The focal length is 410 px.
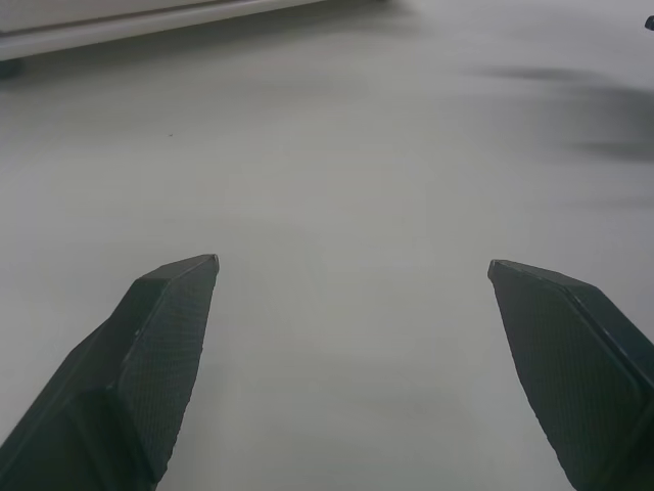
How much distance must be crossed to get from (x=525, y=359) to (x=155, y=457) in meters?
0.07

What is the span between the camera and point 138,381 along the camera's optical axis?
0.06 meters

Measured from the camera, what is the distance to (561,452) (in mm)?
71

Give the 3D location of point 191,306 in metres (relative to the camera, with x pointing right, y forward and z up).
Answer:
(-0.028, 0.082, -0.012)

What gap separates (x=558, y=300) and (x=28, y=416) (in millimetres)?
87

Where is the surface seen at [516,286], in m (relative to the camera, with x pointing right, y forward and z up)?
(0.041, 0.087, -0.009)

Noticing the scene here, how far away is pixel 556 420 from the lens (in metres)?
0.07

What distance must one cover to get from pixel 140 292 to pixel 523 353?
0.08 meters

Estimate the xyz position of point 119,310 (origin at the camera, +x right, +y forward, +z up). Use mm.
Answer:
(-35, 68, -11)

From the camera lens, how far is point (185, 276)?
81 millimetres

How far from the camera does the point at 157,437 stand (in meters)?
0.07

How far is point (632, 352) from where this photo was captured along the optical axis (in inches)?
2.40

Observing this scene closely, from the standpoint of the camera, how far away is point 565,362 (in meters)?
0.07

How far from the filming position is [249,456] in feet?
0.27

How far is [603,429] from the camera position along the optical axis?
0.202ft

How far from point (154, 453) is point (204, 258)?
4.3cm

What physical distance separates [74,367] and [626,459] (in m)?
0.08
